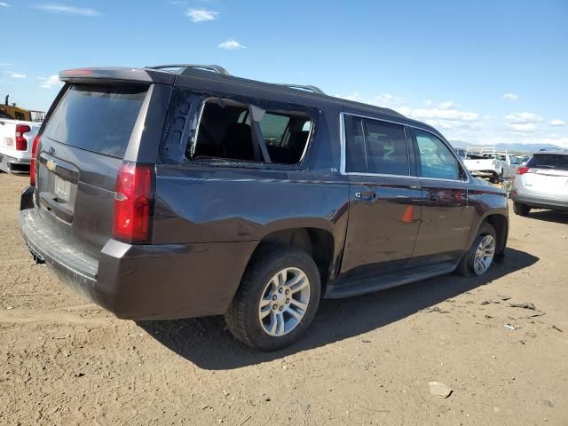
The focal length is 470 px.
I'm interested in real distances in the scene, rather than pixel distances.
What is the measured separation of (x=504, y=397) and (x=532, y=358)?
84cm

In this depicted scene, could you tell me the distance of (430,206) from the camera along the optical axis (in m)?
4.68

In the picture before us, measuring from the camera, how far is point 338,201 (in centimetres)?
366

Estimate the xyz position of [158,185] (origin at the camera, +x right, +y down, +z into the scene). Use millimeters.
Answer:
(-711, -158, 2674)

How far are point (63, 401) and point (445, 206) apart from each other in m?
3.84

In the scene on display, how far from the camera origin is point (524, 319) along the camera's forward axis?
4.66 m

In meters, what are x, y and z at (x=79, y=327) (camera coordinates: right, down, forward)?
(-1.53, 0.86, 3.54)

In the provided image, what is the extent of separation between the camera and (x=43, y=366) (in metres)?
2.98

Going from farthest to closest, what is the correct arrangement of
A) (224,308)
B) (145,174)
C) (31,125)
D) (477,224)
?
(31,125)
(477,224)
(224,308)
(145,174)

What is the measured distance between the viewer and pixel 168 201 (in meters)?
2.71

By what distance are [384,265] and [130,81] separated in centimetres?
272

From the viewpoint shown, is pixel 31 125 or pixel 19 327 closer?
pixel 19 327

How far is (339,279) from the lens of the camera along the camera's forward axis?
3.92m

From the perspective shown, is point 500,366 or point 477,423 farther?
point 500,366

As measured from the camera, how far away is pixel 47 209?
3.49 metres

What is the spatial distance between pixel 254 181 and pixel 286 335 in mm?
1221

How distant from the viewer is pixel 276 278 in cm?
338

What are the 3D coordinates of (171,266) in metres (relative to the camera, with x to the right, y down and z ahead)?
(-0.66, 0.32, 2.77)

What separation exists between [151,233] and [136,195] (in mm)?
232

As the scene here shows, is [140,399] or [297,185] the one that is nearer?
[140,399]

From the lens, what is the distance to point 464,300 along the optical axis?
5055mm

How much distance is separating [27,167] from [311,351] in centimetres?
734

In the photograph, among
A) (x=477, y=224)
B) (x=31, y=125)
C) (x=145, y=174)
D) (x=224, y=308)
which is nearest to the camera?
(x=145, y=174)
